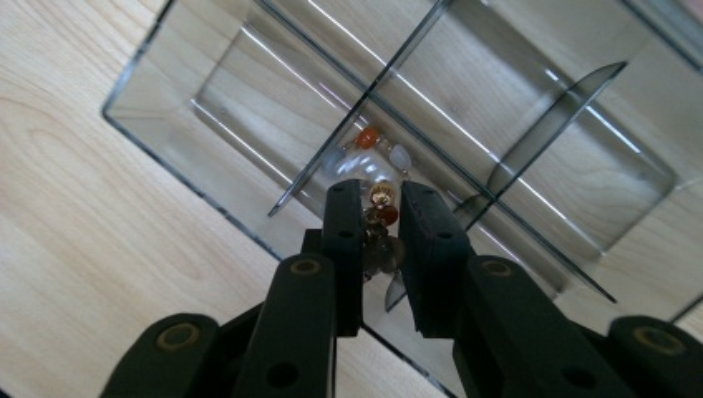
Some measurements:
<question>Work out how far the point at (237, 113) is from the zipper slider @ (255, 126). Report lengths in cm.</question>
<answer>Not in frame.</answer>
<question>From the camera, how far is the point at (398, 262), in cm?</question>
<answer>9.6</answer>
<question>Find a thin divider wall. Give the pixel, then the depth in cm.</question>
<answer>(339, 133), 15.2 centimeters</answer>
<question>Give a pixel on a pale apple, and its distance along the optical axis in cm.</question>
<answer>Pale apple not found.</answer>
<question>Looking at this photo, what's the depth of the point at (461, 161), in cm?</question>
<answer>14.8</answer>
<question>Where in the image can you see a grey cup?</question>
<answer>Not in this picture.</answer>
